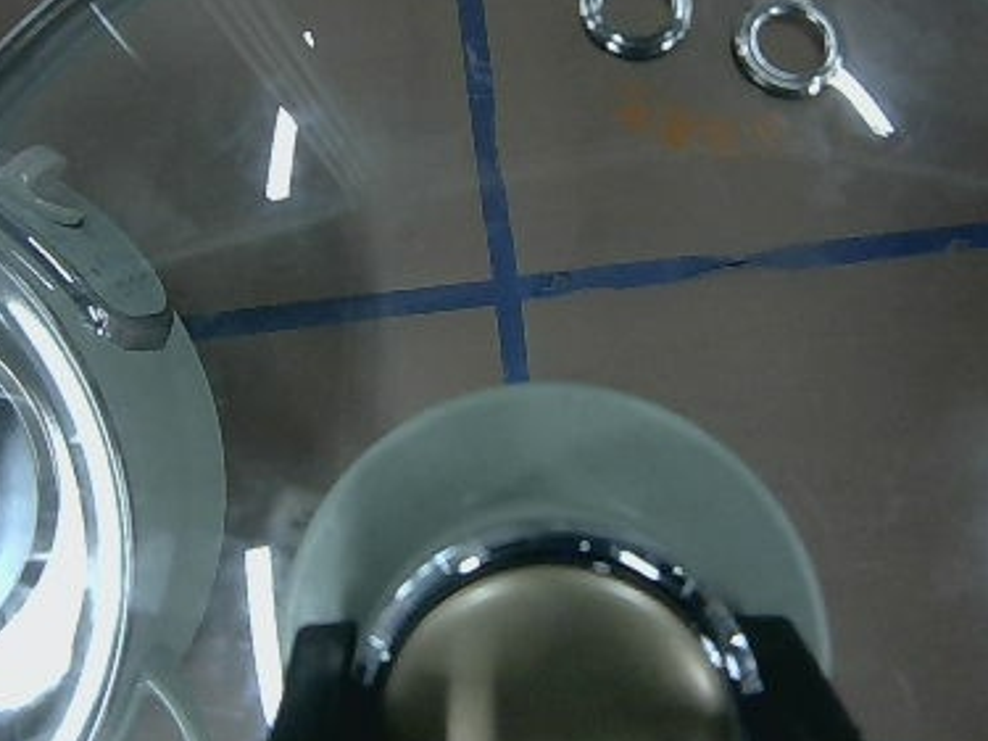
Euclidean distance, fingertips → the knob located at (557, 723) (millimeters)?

Around 25 millimeters, I'd say.

